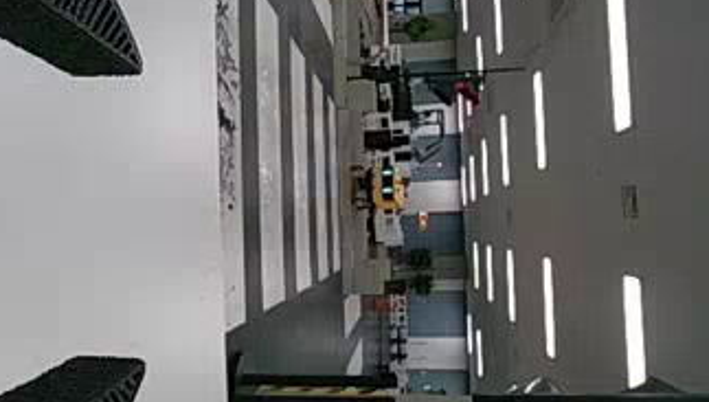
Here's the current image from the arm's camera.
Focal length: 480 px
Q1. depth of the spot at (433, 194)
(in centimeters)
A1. 1119.9 centimeters

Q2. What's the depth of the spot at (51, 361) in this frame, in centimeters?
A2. 31.7 centimeters

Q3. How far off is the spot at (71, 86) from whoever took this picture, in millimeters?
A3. 354 millimeters

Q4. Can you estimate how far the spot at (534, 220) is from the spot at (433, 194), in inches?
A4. 179.0 inches

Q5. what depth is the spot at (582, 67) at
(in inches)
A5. 190.8 inches

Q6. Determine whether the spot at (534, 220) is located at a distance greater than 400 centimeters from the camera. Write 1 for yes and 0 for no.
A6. 1

